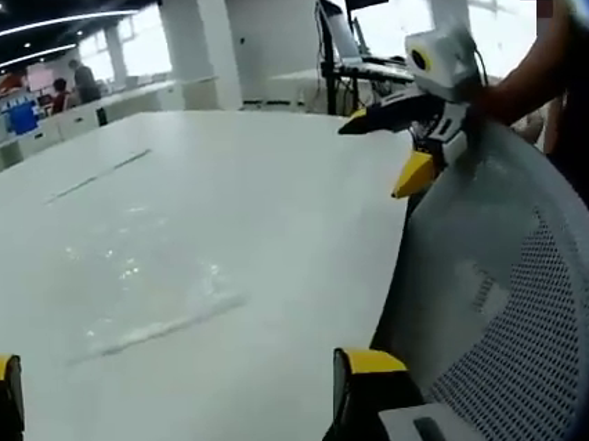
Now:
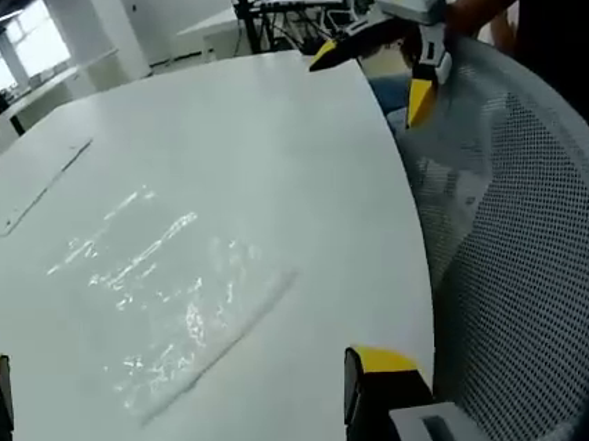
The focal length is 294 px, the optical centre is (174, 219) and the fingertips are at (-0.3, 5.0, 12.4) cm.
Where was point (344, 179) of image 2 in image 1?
[333, 236]
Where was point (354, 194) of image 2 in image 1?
[335, 251]
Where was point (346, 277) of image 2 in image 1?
[287, 314]
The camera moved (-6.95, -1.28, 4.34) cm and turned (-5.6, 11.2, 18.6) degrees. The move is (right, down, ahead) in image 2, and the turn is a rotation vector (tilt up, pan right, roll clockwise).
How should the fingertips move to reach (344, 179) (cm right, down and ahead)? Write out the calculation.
In image 1: (333, 236)
Lens distortion: too large to triangulate
Depth by eye ~ 27.7 cm
Right of the camera ~ 18.4 cm
Down from the camera ~ -4.4 cm
Offset = (right, down, depth) - fingertips = (18.4, -4.4, 27.7) - (-0.3, 5.0, 12.4) = (18.7, -9.4, 15.3) cm
Between the fingers? no
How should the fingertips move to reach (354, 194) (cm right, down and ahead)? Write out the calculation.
In image 1: (335, 251)
Lens distortion: too large to triangulate
Depth by eye ~ 25.8 cm
Right of the camera ~ 18.4 cm
Down from the camera ~ -2.6 cm
Offset = (right, down, depth) - fingertips = (18.4, -2.6, 25.8) - (-0.3, 5.0, 12.4) = (18.7, -7.6, 13.4) cm
Between the fingers? no
